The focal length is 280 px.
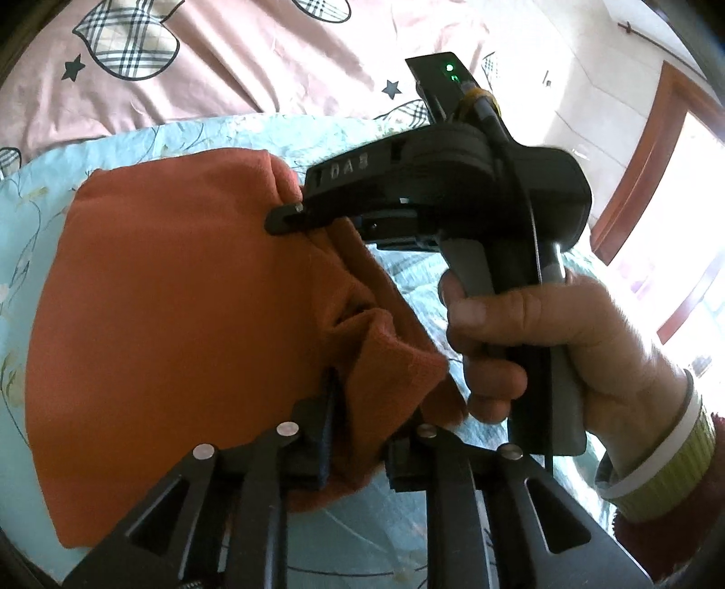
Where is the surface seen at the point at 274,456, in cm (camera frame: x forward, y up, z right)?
(6.9, -4.3, -2.3)

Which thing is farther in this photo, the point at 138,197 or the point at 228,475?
the point at 138,197

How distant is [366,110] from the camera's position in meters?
0.438

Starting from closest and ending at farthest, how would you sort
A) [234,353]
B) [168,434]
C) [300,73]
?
[168,434]
[234,353]
[300,73]

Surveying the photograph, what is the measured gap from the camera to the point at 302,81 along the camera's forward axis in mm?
349

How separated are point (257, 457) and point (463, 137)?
0.119m

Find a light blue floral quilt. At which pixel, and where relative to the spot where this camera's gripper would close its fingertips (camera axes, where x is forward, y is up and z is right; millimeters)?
[408,281], offset (98, 54, 42)

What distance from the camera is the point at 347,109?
1.383 feet

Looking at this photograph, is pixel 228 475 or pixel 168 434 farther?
pixel 168 434

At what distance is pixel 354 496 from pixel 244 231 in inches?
6.45

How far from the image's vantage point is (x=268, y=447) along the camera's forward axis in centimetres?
7.2

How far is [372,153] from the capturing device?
9.2cm

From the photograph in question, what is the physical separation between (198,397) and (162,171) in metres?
0.222

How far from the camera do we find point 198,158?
21.1 centimetres

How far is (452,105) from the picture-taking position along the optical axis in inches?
3.87

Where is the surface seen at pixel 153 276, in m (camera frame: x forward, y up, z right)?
(0.134, 0.017, -0.120)

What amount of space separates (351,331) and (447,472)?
6.7 cm

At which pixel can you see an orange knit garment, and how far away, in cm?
(181, 295), 13.3 cm

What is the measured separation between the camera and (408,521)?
0.104 m
